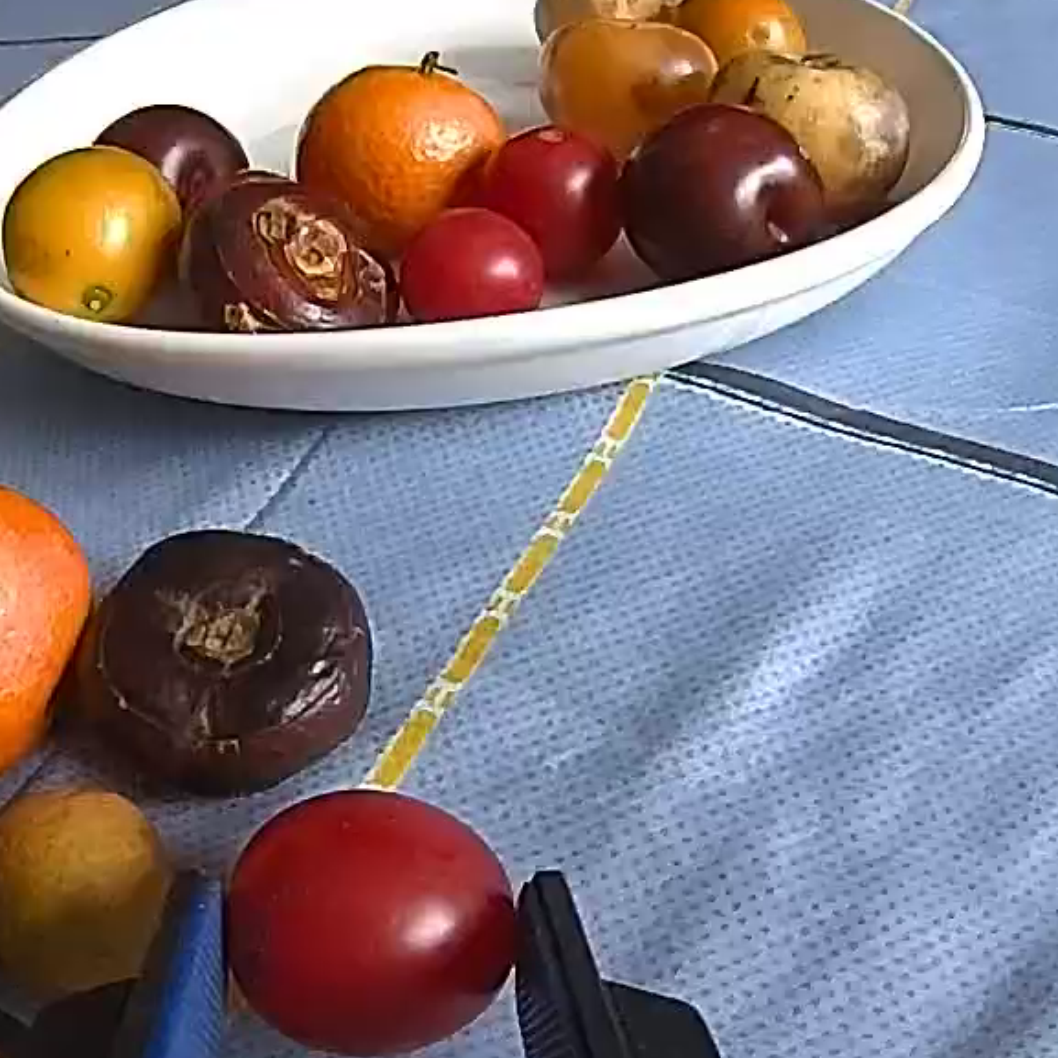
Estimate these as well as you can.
The width of the dark brown fruit at pixel (230, 648) is 4.3 cm.
The real-world distance between the tomato at pixel (371, 928) and the white plate at pixel (250, 52) is approximately 31.0 cm.
The tomato at pixel (371, 928) sits 11.9 cm from the camera.
Looking at the dark brown fruit at pixel (230, 648) and the white plate, the camera sits closer to the dark brown fruit.
